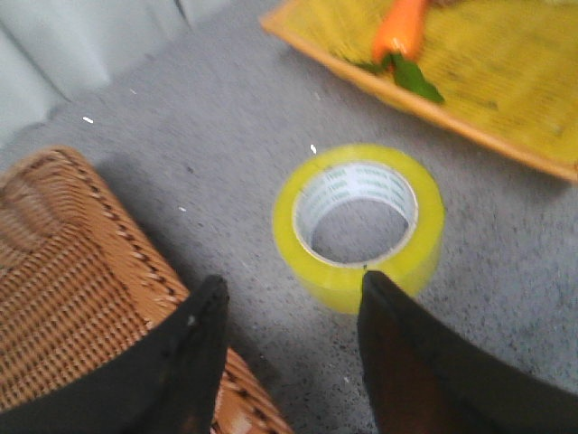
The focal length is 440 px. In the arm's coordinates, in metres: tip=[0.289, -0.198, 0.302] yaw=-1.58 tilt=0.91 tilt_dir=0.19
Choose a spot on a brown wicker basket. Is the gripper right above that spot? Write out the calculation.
Brown wicker basket: at (87, 285)
Where the gripper would land: (354, 405)
Error right in the picture ≈ -0.198 m
Error up in the picture ≈ 0.084 m
Picture right, in the arm's axes = (cos(yaw), sin(yaw)) = (cos(-1.58), sin(-1.58)) = (-0.009, -1.000)
Picture up, in the arm's axes = (-sin(yaw), cos(yaw)) = (1.000, -0.009)
Move = error right · picture right + error up · picture up = -0.198 · (-0.009, -1.000) + 0.084 · (1.000, -0.009) = (0.086, 0.197) m
Target = tip + move = (0.289, -0.198) + (0.086, 0.197) = (0.375, -0.001) m
Distance to move = √(0.086² + 0.197²) = 0.215 m
Lined up (within 0.02 m)? 0.215 ≥ 0.02, so no
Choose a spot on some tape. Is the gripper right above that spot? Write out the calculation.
Tape: at (346, 174)
Where the gripper would land: (354, 405)
Error right in the picture ≈ 0.007 m
Error up in the picture ≈ 0.146 m
Picture right, in the arm's axes = (cos(yaw), sin(yaw)) = (cos(-1.58), sin(-1.58)) = (-0.009, -1.000)
Picture up, in the arm's axes = (-sin(yaw), cos(yaw)) = (1.000, -0.009)
Move = error right · picture right + error up · picture up = 0.007 · (-0.009, -1.000) + 0.146 · (1.000, -0.009) = (0.146, -0.008) m
Target = tip + move = (0.289, -0.198) + (0.146, -0.008) = (0.435, -0.206) m
Distance to move = √(0.146² + (-0.008)²) = 0.146 m
Lined up (within 0.02 m)? 0.146 ≥ 0.02, so no
